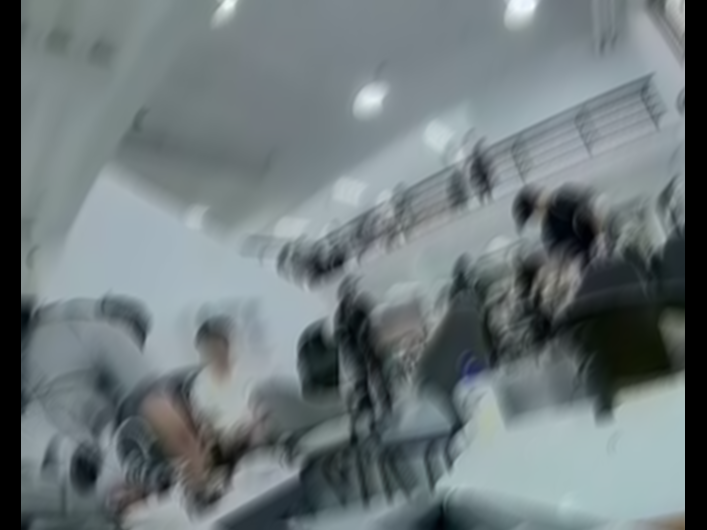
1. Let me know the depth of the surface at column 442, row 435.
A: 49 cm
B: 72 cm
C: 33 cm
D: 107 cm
D
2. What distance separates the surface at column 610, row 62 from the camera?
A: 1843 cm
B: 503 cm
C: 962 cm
B
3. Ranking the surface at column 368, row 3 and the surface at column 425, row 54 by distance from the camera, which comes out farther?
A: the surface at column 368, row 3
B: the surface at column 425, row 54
B
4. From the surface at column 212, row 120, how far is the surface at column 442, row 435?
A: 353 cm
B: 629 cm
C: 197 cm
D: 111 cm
B
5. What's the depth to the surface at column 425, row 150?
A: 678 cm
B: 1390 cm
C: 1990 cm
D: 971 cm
A
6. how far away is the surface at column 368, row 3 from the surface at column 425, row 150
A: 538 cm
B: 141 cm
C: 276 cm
C
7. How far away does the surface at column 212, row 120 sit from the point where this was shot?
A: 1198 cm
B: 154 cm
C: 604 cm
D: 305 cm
C
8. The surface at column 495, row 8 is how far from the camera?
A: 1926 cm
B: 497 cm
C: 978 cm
B
